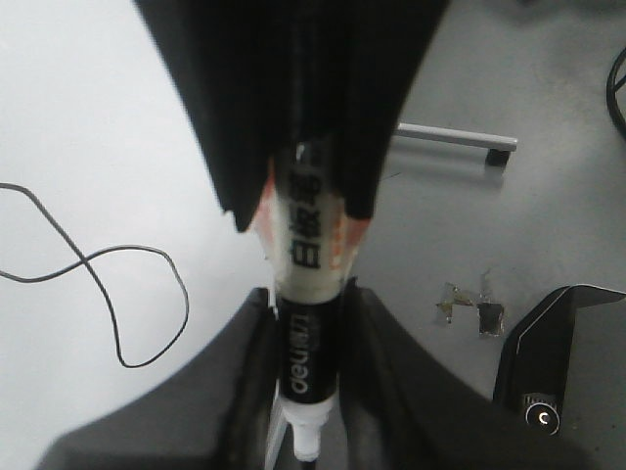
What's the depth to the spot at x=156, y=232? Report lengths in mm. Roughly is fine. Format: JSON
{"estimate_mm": 324}
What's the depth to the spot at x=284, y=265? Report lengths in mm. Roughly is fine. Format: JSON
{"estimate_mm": 102}
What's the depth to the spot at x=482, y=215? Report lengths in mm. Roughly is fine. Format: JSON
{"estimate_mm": 1173}
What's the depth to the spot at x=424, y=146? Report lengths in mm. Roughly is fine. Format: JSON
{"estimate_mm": 1305}
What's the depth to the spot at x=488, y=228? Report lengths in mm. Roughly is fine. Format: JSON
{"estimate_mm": 1156}
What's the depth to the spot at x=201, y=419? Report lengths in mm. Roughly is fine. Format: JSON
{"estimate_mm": 63}
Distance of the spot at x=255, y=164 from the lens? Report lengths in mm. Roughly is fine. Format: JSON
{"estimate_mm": 83}
